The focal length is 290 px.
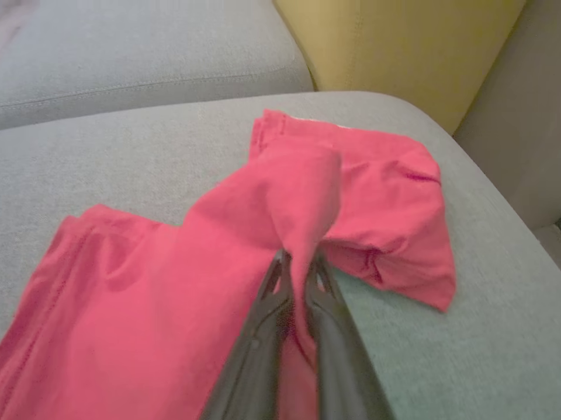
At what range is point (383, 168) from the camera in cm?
21.9

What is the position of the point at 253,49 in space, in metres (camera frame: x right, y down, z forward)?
(-0.045, -0.270, 0.506)

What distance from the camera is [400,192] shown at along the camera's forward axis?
0.693ft

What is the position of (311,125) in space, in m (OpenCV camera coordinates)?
(0.026, -0.072, 0.250)

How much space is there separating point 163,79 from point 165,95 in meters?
0.025

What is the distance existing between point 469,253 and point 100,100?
1.713 ft

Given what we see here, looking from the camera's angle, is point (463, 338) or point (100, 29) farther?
point (100, 29)

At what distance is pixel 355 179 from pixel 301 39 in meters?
0.488

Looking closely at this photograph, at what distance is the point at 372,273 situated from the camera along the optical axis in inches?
7.28

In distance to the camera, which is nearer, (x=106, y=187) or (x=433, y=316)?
(x=433, y=316)

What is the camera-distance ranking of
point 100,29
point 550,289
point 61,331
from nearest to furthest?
point 61,331, point 550,289, point 100,29

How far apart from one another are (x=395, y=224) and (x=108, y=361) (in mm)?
176

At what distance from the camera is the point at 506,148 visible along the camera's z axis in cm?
52.6

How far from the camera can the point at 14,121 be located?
1.454 feet

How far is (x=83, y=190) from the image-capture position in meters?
0.247

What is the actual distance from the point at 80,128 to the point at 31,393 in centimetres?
27.4

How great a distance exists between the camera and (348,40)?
0.459 meters

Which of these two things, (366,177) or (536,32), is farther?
(536,32)

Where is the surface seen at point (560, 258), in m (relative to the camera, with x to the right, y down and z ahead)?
(0.711, 0.121, 0.668)

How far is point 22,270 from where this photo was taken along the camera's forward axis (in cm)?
19.8

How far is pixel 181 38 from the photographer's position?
19.75 inches

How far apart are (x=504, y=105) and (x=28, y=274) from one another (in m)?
0.699

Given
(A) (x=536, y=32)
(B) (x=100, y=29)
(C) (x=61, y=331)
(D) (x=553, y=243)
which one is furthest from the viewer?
(D) (x=553, y=243)
